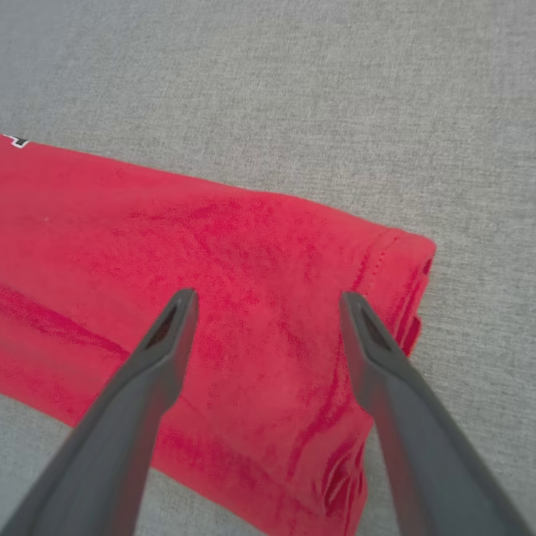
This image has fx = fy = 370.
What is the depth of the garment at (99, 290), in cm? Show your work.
Actual span ≈ 13.2 cm
Edge pixels: (59, 419), (138, 166)
Span in pixels = √((138 - 59)² + (419 - 166)²) = 265 px
Depth = focal length × actual span / span in pixels = 370 × 13.2 / 265 = 18.4 cm
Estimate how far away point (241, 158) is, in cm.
18.1
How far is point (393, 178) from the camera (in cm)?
15.7
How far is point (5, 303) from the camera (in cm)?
20.3
